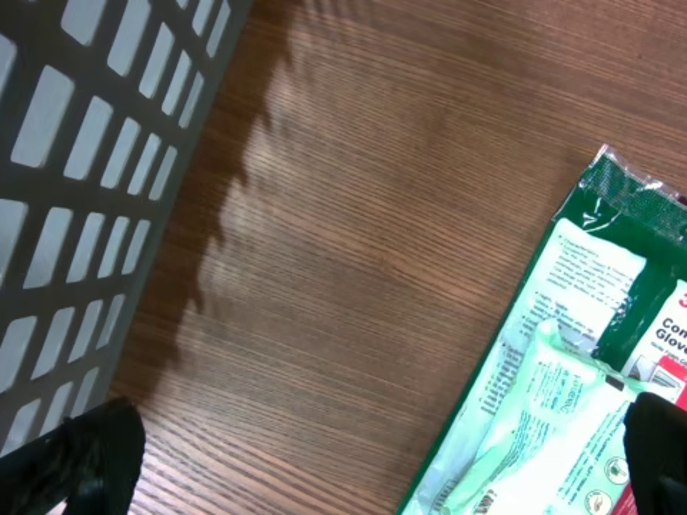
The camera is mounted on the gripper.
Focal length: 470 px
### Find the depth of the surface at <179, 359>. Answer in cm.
27.4

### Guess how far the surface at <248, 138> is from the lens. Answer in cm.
27.4

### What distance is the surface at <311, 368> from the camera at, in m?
0.268

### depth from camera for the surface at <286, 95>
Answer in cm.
27.3

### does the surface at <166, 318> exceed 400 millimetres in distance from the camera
no

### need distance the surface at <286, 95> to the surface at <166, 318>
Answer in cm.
14.6

